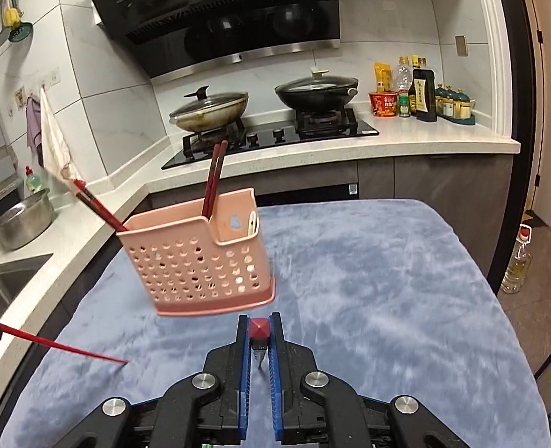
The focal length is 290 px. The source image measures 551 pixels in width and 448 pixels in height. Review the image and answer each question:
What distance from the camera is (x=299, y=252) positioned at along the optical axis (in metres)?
0.47

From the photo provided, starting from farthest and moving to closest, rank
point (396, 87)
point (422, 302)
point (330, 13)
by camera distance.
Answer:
point (396, 87), point (330, 13), point (422, 302)

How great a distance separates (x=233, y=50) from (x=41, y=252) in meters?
1.09

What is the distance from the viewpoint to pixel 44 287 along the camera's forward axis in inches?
17.37

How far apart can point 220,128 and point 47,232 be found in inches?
29.23

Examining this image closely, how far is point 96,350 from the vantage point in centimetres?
34.6

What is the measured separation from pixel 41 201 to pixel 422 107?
1.44m

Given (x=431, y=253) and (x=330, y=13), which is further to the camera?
(x=330, y=13)

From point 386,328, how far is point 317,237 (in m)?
0.23

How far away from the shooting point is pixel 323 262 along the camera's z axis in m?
0.43

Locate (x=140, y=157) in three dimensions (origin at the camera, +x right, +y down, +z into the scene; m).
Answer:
(-0.560, -0.292, 1.106)

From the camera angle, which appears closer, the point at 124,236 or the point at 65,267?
the point at 124,236

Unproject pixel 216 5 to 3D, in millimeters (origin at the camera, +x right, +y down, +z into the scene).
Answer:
(-209, -848, 864)

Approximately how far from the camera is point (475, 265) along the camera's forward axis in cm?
36.8

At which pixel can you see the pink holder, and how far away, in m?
(198, 261), 0.352 m

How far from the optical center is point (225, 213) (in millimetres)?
390

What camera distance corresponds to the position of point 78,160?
85.1 cm

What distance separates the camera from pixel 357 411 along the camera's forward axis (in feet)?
0.20
